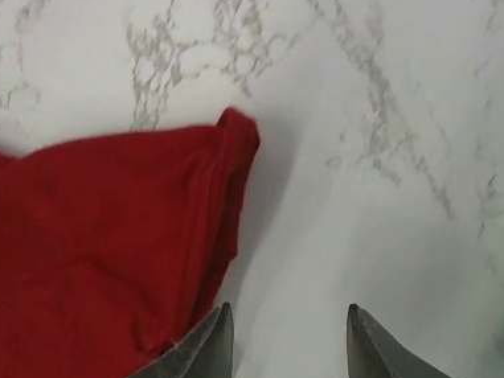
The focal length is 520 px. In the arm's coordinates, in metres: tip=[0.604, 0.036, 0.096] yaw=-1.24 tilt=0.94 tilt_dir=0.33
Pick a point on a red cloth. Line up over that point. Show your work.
Red cloth: at (37, 275)
Where the gripper would land: (290, 310)
Gap right in the picture ≈ -0.109 m
Gap up in the picture ≈ 0.015 m
Picture right, in the arm's axes = (cos(yaw), sin(yaw)) = (cos(-1.24), sin(-1.24)) = (0.325, -0.946)
Picture up, in the arm's axes = (-sin(yaw), cos(yaw)) = (0.946, 0.325)
Move = gap right * picture right + gap up * picture up = -0.109 * (0.325, -0.946) + 0.015 * (0.946, 0.325) = (-0.021, 0.108) m
Target = tip + move = (0.604, 0.036) + (-0.021, 0.108) = (0.583, 0.144) m
Distance to move = sqrt((-0.021)^2 + 0.108^2) = 0.110 m
Lined up before the move (within 0.02 m)? 0.110 >= 0.02, so no
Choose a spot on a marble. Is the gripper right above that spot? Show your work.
Marble: at (413, 70)
Where the gripper would land: (290, 310)
Gap right in the picture ≈ 0.055 m
Gap up in the picture ≈ 0.105 m
Picture right, in the arm's axes = (cos(yaw), sin(yaw)) = (cos(-1.24), sin(-1.24)) = (0.325, -0.946)
Picture up, in the arm's axes = (-sin(yaw), cos(yaw)) = (0.946, 0.325)
Move = gap right * picture right + gap up * picture up = 0.055 * (0.325, -0.946) + 0.105 * (0.946, 0.325) = (0.117, -0.018) m
Target = tip + move = (0.604, 0.036) + (0.117, -0.018) = (0.721, 0.018) m
Distance to move = sqrt(0.117^2 + (-0.018)^2) = 0.118 m
Lined up (within 0.02 m)? 0.118 >= 0.02, so no
